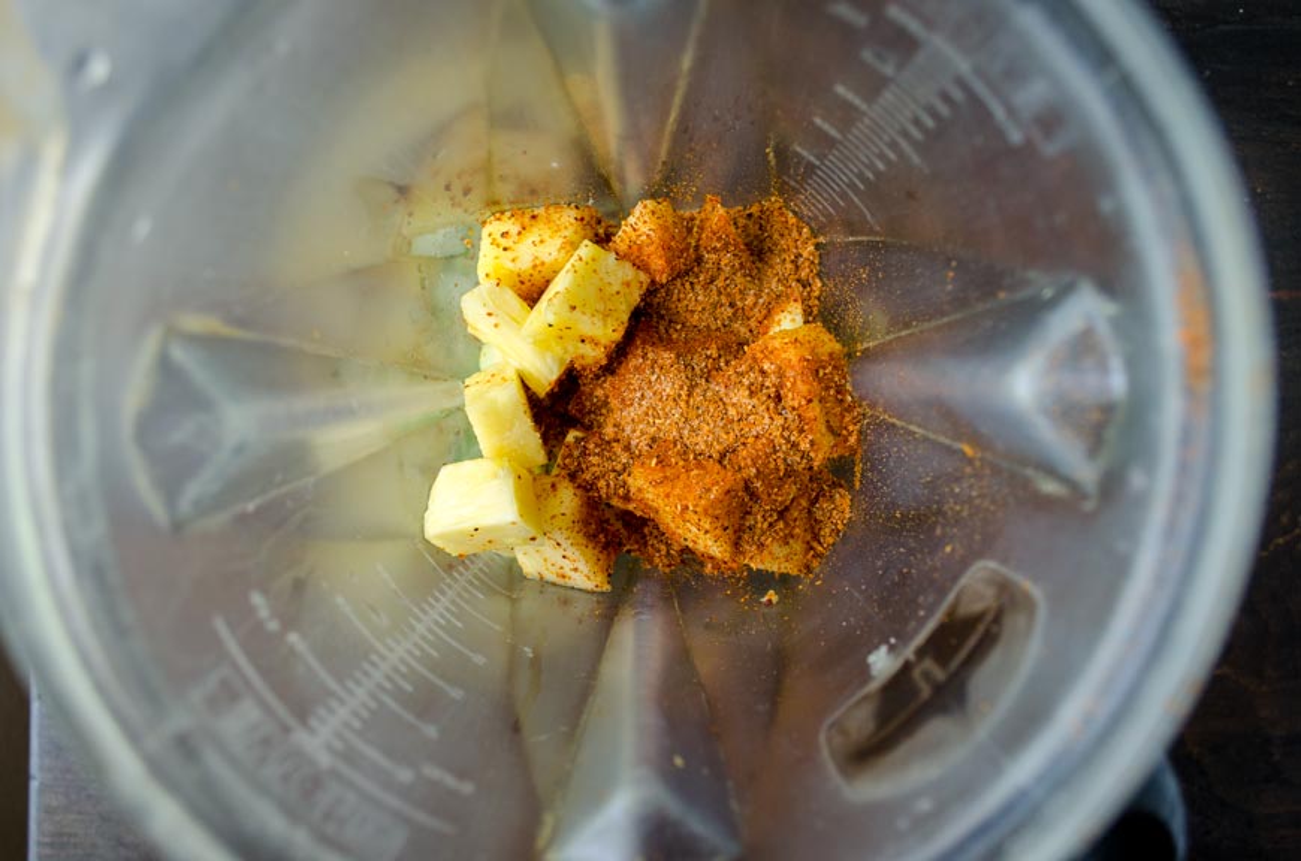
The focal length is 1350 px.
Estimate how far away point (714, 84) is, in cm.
29.6
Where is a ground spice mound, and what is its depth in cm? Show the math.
Position in the image: (718, 398)
Edge pixels: (715, 198), (718, 571)
Apparent size = sqrt((718 - 715)**2 + (571 - 198)**2) = 373 px
Physical size ~ 8.2 cm
Depth = focal length * physical size / apparent size = 1350 * 8.2 / 373 = 29.7 cm
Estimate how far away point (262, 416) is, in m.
0.265
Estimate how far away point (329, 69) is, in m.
0.260
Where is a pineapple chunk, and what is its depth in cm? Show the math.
Position in the image: (586, 307)
Edge pixels: (549, 352), (622, 260)
Apparent size = sqrt((622 - 549)**2 + (352 - 260)**2) = 117 px
Physical size ~ 2.5 cm
Depth = focal length * physical size / apparent size = 1350 * 2.5 / 117 = 28.8 cm
